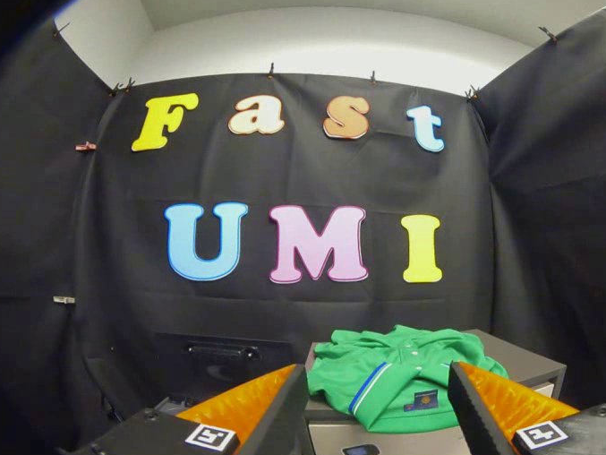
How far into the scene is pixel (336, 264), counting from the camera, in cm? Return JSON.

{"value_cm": 104.4}

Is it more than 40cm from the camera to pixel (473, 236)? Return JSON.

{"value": true}

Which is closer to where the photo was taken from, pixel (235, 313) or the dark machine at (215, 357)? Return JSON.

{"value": "dark machine at (215, 357)"}

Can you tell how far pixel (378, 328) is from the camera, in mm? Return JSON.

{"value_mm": 989}

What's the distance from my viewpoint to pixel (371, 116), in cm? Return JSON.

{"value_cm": 119.7}

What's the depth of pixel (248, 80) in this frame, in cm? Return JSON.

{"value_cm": 122.9}

